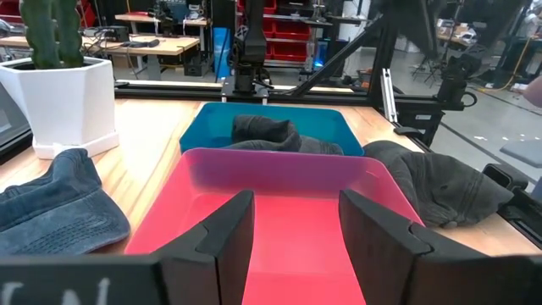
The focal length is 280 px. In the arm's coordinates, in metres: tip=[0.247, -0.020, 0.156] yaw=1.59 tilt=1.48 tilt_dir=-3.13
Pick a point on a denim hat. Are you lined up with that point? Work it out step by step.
Denim hat: pixel (63, 219)
Spot straight below the gripper: below the picture
Error right in the picture ≈ -0.214 m
Error up in the picture ≈ 0.126 m
Picture right, in the arm's axes = (cos(yaw), sin(yaw)) = (cos(1.59), sin(1.59)) = (-0.019, 1.000)
Picture up, in the arm's axes = (-sin(yaw), cos(yaw)) = (-1.000, -0.019)
Move = error right · picture right + error up · picture up = -0.214 · (-0.019, 1.000) + 0.126 · (-1.000, -0.019) = (-0.122, -0.216) m
New position = tip + move = (0.247, -0.020) + (-0.122, -0.216) = (0.125, -0.236) m
Distance to move = √((-0.122)² + (-0.216)²) = 0.248 m
Lined up (within 0.02 m)? 0.248 ≥ 0.02, so no
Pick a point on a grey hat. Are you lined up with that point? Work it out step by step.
Grey hat: pixel (454, 196)
Spot straight below the gripper: below the picture
Error right in the picture ≈ 0.245 m
Error up in the picture ≈ 0.222 m
Picture right, in the arm's axes = (cos(yaw), sin(yaw)) = (cos(1.59), sin(1.59)) = (-0.019, 1.000)
Picture up, in the arm's axes = (-sin(yaw), cos(yaw)) = (-1.000, -0.019)
Move = error right · picture right + error up · picture up = 0.245 · (-0.019, 1.000) + 0.222 · (-1.000, -0.019) = (-0.227, 0.241) m
New position = tip + move = (0.247, -0.020) + (-0.227, 0.241) = (0.020, 0.221) m
Distance to move = √((-0.227)² + 0.241²) = 0.331 m
Lined up (within 0.02 m)? 0.331 ≥ 0.02, so no
